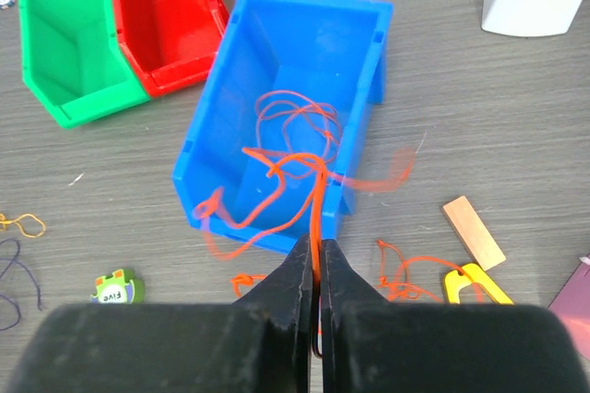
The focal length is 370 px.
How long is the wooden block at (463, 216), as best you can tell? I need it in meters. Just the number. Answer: 0.074
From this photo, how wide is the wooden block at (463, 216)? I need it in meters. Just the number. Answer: 0.027
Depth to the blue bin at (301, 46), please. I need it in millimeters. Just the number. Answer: 405
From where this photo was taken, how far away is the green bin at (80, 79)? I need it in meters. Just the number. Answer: 0.495
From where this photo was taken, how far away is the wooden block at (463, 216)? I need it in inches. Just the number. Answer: 14.5
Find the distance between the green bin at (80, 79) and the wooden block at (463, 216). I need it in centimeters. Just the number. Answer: 52.5
